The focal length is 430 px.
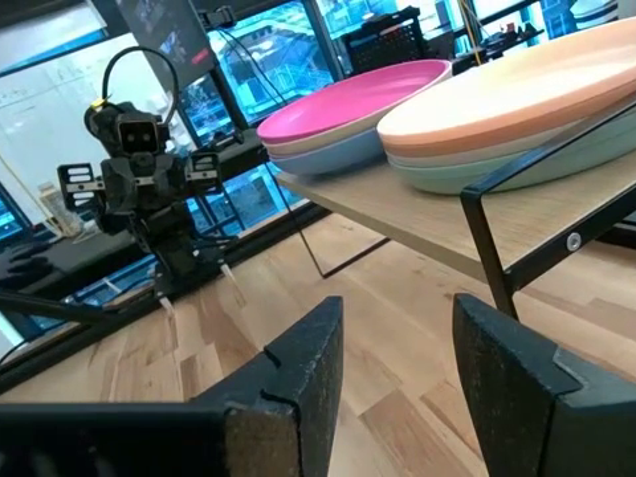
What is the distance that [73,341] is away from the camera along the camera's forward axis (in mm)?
707

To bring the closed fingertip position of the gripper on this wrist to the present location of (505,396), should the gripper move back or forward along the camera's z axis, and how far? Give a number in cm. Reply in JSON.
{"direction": "back", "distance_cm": 3.5}

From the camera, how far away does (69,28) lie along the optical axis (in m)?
2.834

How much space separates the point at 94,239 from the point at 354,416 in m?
1.064

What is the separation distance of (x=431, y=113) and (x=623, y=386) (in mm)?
273

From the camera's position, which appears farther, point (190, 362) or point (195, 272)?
point (195, 272)

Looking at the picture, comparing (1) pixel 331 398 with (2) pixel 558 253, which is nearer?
(1) pixel 331 398

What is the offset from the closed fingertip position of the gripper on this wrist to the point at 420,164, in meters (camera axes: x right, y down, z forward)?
(0.036, -0.060, 0.128)

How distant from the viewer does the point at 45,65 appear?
2.789 meters

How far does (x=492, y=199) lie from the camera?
0.211m

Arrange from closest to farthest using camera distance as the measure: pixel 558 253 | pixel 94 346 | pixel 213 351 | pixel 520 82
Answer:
pixel 558 253, pixel 520 82, pixel 213 351, pixel 94 346

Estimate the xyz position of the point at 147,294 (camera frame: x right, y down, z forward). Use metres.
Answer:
(-0.280, 0.094, 0.742)

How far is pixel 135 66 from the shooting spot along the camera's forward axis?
2.924m

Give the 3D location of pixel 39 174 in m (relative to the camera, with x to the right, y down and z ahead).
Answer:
(-1.753, -0.407, 2.885)

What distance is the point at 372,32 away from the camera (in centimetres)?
222.9

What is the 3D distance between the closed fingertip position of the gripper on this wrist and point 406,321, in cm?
30.9

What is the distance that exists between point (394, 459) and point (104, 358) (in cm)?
50.5

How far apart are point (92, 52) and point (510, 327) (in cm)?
337.2

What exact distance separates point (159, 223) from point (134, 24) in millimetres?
934

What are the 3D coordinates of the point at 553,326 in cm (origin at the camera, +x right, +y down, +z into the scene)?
(18.2, 6.8, 31.4)

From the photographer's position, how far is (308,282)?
1.879 ft

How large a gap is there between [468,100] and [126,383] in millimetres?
499

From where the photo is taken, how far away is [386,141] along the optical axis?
0.258 m

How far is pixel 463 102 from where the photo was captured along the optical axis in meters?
0.320

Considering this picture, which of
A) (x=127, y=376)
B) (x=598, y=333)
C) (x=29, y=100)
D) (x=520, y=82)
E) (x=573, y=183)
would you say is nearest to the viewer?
(x=573, y=183)

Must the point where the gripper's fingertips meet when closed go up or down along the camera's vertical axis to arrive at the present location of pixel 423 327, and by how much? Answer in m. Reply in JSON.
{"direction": "down", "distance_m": 0.063}

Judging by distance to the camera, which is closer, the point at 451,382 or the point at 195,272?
the point at 451,382
